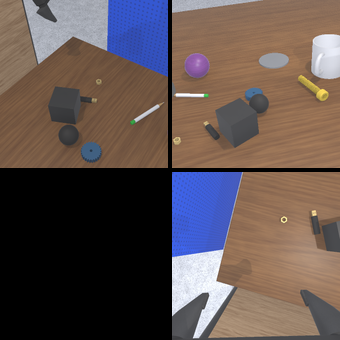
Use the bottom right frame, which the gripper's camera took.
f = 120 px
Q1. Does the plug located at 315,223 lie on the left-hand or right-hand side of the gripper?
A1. right

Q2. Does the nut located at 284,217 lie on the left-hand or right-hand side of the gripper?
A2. right

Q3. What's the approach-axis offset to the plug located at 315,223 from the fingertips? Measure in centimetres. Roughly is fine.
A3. 17

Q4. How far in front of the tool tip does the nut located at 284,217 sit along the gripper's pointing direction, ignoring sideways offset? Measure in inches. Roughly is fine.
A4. 7

